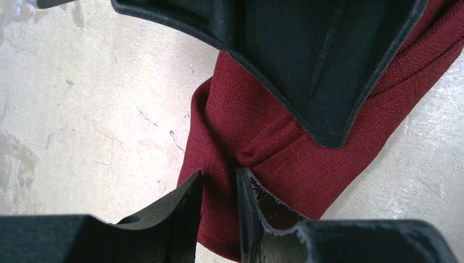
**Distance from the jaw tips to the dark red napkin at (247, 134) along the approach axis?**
1.8 cm.

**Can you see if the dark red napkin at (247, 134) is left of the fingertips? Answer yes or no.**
No.

